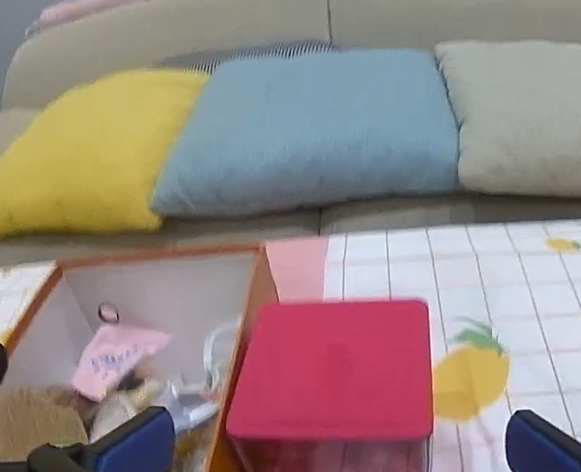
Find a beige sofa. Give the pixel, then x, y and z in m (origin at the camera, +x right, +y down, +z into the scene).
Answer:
(350,1), at (0.135, -0.578, 1.211)

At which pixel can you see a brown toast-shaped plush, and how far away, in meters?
[30,424], 0.314 meters

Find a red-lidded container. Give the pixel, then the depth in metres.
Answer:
(340,360), 0.319 metres

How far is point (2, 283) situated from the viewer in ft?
2.32

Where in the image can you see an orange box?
[251, 299]

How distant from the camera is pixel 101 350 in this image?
448 millimetres

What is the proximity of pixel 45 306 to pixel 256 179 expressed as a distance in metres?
0.32

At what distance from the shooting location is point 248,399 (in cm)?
30.5

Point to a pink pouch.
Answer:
[123, 360]

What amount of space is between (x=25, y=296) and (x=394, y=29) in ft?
3.25

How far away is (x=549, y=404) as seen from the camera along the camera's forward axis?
0.39 meters

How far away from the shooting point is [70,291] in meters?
0.50

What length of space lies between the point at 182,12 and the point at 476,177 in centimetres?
99.8

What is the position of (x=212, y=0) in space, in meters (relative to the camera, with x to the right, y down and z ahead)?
(-0.213, -0.615, 1.287)

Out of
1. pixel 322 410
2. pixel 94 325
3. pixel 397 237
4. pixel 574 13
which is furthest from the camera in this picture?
pixel 574 13

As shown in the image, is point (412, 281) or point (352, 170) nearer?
point (412, 281)

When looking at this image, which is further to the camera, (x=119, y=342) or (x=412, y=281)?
(x=412, y=281)

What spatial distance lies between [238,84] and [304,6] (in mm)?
511

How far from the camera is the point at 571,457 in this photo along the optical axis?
0.285 ft

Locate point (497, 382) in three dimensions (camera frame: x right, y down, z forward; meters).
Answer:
(0.176, 0.123, 0.418)

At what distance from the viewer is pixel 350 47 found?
4.013 ft

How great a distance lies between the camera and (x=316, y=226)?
73.2 cm
